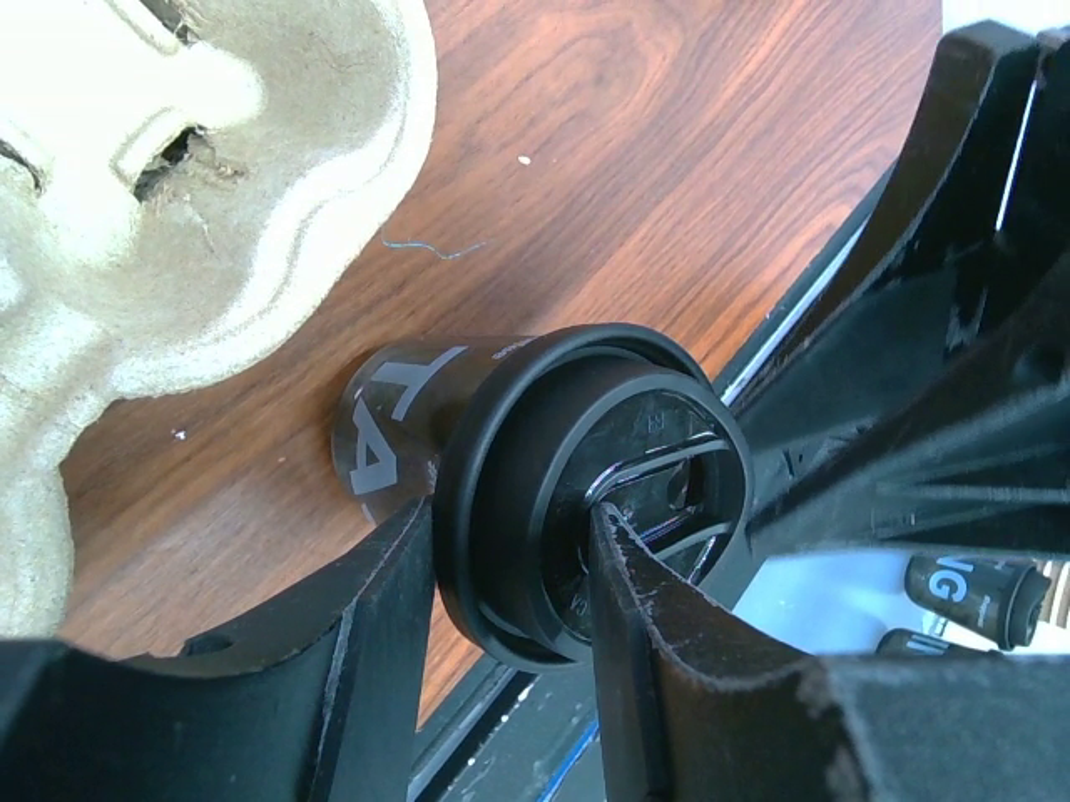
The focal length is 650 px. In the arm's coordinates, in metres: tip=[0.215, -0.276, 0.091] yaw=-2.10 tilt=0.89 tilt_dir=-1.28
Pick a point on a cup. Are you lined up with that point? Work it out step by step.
Cup: pixel (410, 426)
Going straight down, the gripper lands at: (509, 513)
Offset right in the picture ≈ -0.006 m
Offset up in the picture ≈ 0.014 m
Picture right, in the arm's axes = (cos(yaw), sin(yaw)) = (cos(-2.10), sin(-2.10)) = (-0.505, -0.863)
Picture up, in the arm's axes = (-sin(yaw), cos(yaw)) = (0.863, -0.505)
Move = offset right × picture right + offset up × picture up = -0.006 × (-0.505, -0.863) + 0.014 × (0.863, -0.505) = (0.015, -0.002) m
New position = tip + move = (0.215, -0.276) + (0.015, -0.002) = (0.230, -0.278) m
Distance to move = √(0.015² + (-0.002)²) = 0.015 m
Lined up (within 0.02 m)? 0.015 < 0.02, so yes
